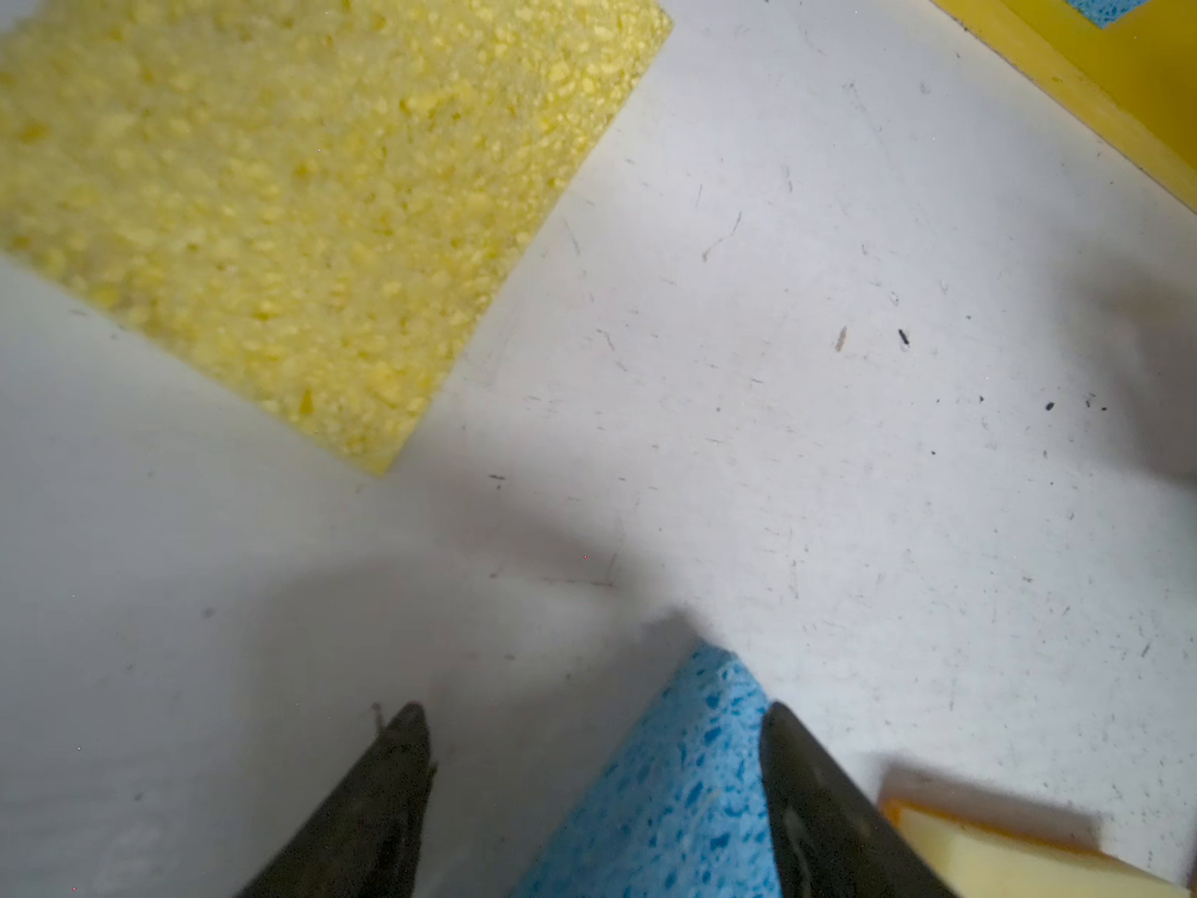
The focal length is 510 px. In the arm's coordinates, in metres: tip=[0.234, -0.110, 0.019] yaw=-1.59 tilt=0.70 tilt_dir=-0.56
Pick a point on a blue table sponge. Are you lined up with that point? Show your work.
Blue table sponge: pixel (684, 777)
Where the gripper would land if lowered vertically: (555, 698)
Offset right in the picture ~ 0.023 m
Offset up in the picture ~ -0.013 m
Picture right, in the arm's axes = (cos(yaw), sin(yaw)) = (cos(-1.59), sin(-1.59)) = (-0.019, -1.000)
Picture up, in the arm's axes = (-sin(yaw), cos(yaw)) = (1.000, -0.019)
Move = offset right * picture right + offset up * picture up = 0.023 * (-0.019, -1.000) + (-0.013) * (1.000, -0.019) = (-0.013, -0.023) m
New position = tip + move = (0.234, -0.110) + (-0.013, -0.023) = (0.221, -0.133) m
Distance to move = sqrt((-0.013)**2 + (-0.023)**2) = 0.026 m
Lined up (within 0.02 m)? 0.026 >= 0.02, so no
